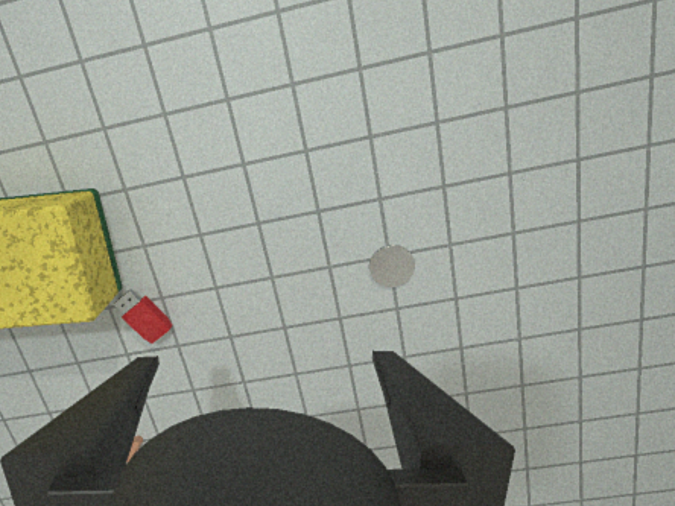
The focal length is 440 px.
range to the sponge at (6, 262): 20.1cm
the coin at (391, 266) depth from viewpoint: 25.9cm
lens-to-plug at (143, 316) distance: 25.2cm
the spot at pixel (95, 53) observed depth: 20.5cm
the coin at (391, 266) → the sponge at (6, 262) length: 20.3cm
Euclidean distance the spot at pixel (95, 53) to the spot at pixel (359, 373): 23.7cm
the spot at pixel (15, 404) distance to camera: 27.8cm
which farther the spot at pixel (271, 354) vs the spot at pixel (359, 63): the spot at pixel (271, 354)
